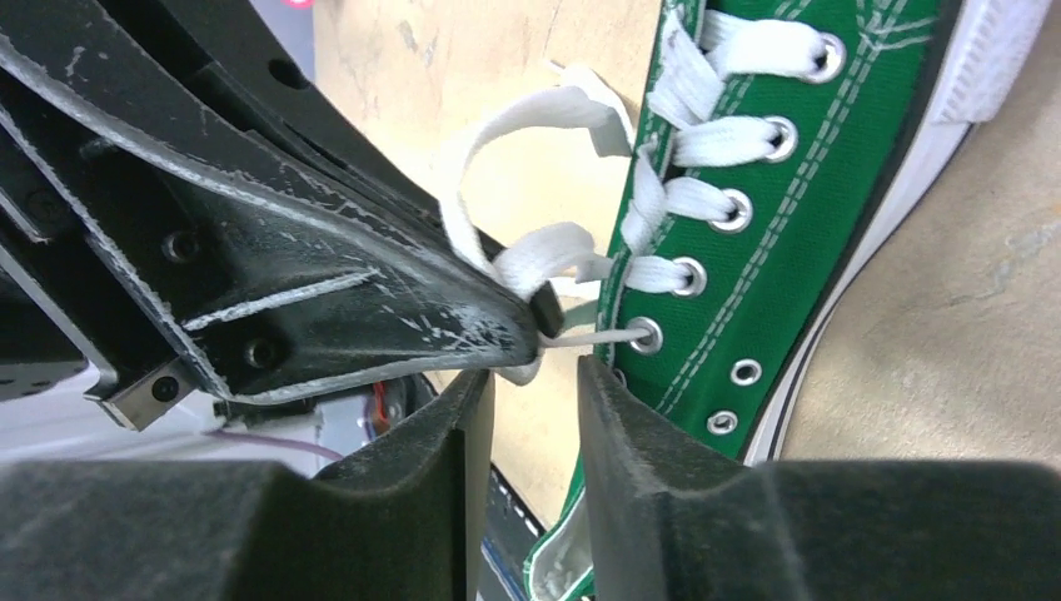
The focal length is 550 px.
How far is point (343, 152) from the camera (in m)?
0.113
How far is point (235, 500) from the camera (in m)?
0.033
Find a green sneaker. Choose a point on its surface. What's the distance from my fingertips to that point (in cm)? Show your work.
Where the fingertips would meet: at (534, 365), depth ≈ 15.0 cm
Green sneaker: at (820, 99), depth ≈ 11.1 cm
Ahead = object depth - fingertip depth = 11.1 - 15.0 = -3.9 cm
Right of the fingertips ≈ 5.9 cm
Down from the fingertips ≈ -5.8 cm
Distance = √(ahead² + right² + down²) = √((-3.9)² + 5.9² + (-5.8)²) = 9.1 cm
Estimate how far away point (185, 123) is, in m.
0.099
